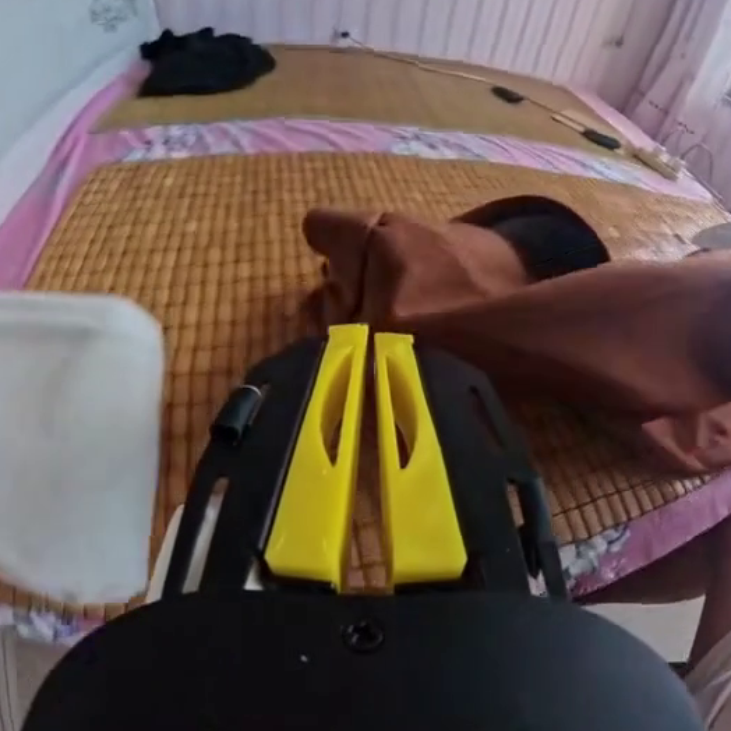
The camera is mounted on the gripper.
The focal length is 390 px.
The camera sees point (555,433) at a depth of 439 millimeters.
The 3D distance between point (39,435) and point (99,159) comes to 707 millimeters.
Between point (39,435) and point (603,525), the lens is nearest to point (39,435).
Seen from the camera, point (115,459) lies at a depth of 291 millimeters.
In camera coordinates, point (99,159) has a depth of 660 millimeters.
